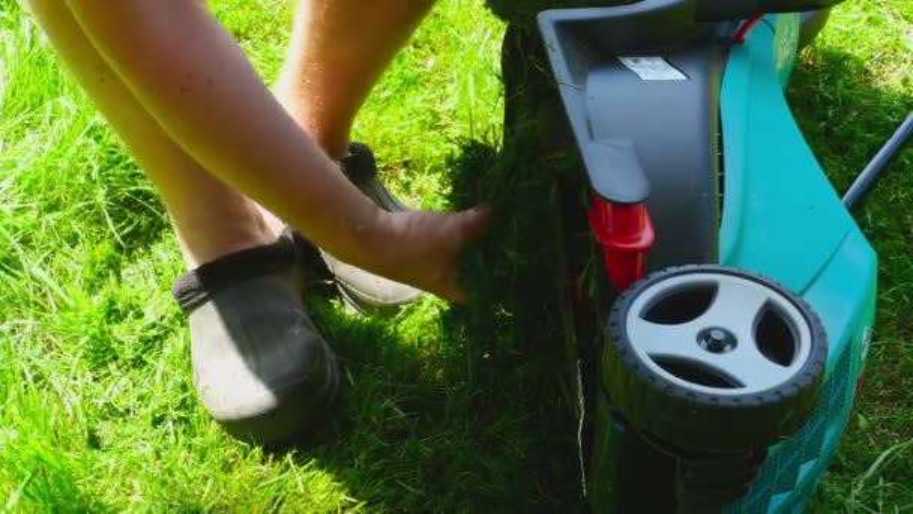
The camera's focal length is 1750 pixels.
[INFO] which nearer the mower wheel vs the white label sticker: The mower wheel
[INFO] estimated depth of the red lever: 1.41 meters
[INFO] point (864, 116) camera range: 2.32 meters
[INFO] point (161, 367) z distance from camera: 2.05 meters
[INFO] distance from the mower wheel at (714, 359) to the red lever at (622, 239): 0.15 meters
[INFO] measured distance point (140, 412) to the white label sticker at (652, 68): 0.76 meters
